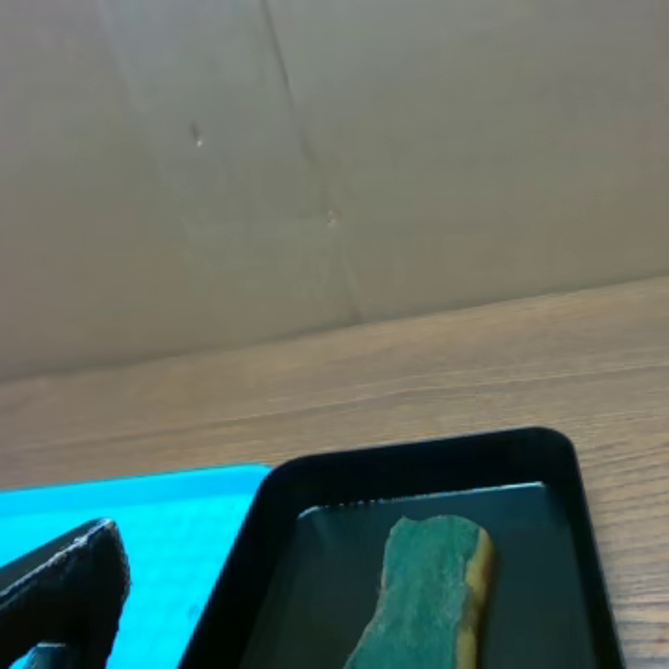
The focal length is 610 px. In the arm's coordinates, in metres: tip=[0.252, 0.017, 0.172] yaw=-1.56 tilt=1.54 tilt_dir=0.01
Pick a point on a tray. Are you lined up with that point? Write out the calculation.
Tray: at (290, 606)
Going straight down, the gripper lands: below the picture
Gap right in the picture ≈ -0.107 m
Gap up in the picture ≈ 0.155 m
Picture right, in the arm's axes = (cos(yaw), sin(yaw)) = (cos(-1.56), sin(-1.56)) = (0.011, -1.000)
Picture up, in the arm's axes = (-sin(yaw), cos(yaw)) = (1.000, 0.011)
Move = gap right × picture right + gap up × picture up = -0.107 × (0.011, -1.000) + 0.155 × (1.000, 0.011) = (0.154, 0.109) m
Goal = tip + move = (0.252, 0.017) + (0.154, 0.109) = (0.406, 0.126) m
Length of the move = √(0.154² + 0.109²) = 0.189 m
Lined up (within 0.02 m)? 0.189 ≥ 0.02, so no
